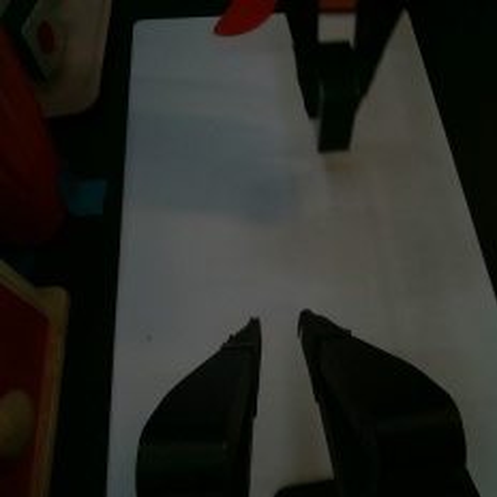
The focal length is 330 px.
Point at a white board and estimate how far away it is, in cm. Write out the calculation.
Location: (232, 215)
Edges: (121, 282), (489, 282)
Span in pixels = 489 − 121 = 368 px
Actual span ≈ 24.6 cm
Distance = focal length × actual span / span in pixels = 330 × 24.6 / 368 = 22.1 cm
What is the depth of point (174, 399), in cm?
8.3
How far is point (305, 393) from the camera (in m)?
0.198
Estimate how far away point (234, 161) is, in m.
0.243
